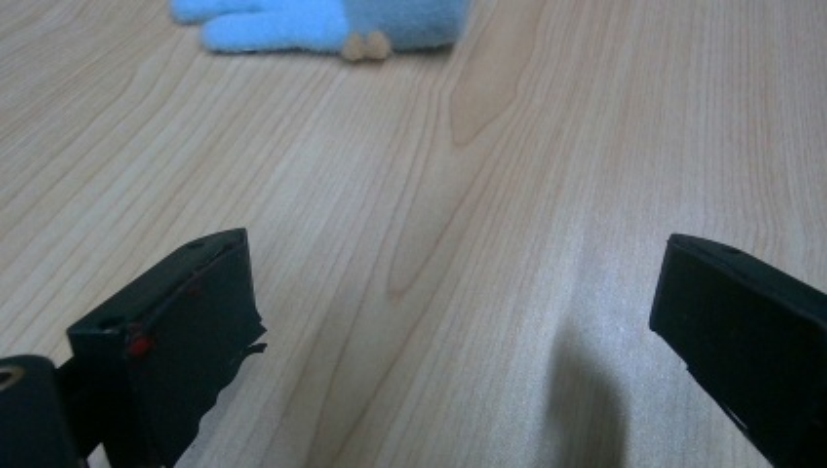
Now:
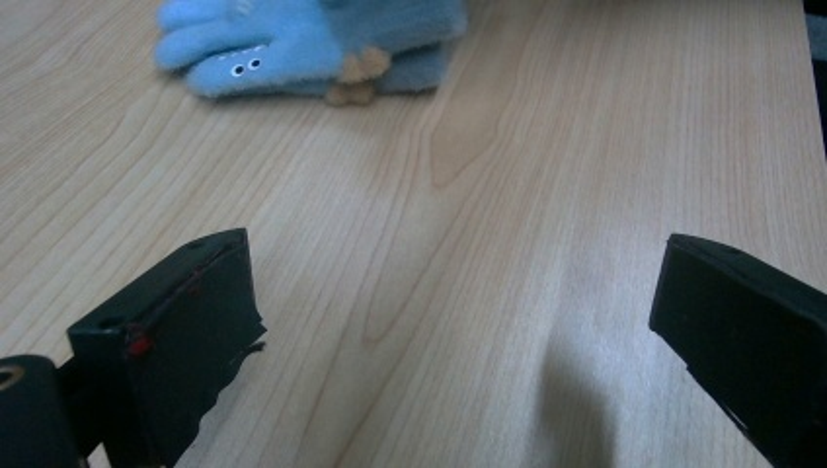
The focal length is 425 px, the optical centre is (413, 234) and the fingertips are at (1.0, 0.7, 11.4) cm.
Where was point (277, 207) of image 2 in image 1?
[297, 164]
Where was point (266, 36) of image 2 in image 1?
out of view
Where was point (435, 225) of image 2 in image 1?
[457, 182]
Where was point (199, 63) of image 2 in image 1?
[213, 19]
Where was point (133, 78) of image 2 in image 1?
[144, 35]
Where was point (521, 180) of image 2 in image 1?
[542, 139]
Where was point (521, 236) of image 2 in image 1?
[543, 193]
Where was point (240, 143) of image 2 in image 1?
[257, 100]
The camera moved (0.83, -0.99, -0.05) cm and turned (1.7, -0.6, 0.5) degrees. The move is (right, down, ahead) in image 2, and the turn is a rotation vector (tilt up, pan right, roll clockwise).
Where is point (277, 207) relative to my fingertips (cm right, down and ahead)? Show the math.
Match in image 1: (297, 164)
Lens distortion: small
Corrected for the turn = (297, 164) rotated by (-1.7, 0.6, -0.5) degrees = (302, 178)
Parallax in y = 178 - 207 = -29 px
Pixels from centre = 178 - 234 = -56 px
Depth = (focal length * move down - pixels from centre * move ahead) / parallax = (425 * (-0.99) - (-56) * (-0.05)) / (-29) = (-420.75 - 2.8) / (-29) = -423.55 / (-29) = 14.6 cm
Right of the camera = (x - centre x) * depth / focal length = (277 - 413) * 14.6 / 425 = -4.7 cm
Down from the camera = (y - centre y) * depth / focal length = (207 - 234) * 14.6 / 425 = -0.9 cm
Offset = (right, down, depth) - fingertips = (-4.7, -0.9, 14.6) - (1.0, 0.7, 11.4) = (-5.7, -1.6, 3.2) cm
Is that point where the fingertips would close? no
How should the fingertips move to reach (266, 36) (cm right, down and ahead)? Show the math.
Match in image 1: out of view, so can't triangulate
Depth by eye ~ 16.7 cm
Right of the camera = (x - centre x) * depth / focal length = (266 - 413) * 16.7 / 425 = -5.8 cm
Down from the camera = (y - centre y) * depth / focal length = (36 - 234) * 16.7 / 425 = -7.8 cm
Offset = (right, down, depth) - fingertips = (-5.8, -7.8, 16.7) - (1.0, 0.7, 11.4) = (-6.8, -8.5, 5.3) cm
Is that point where the fingertips would close? no
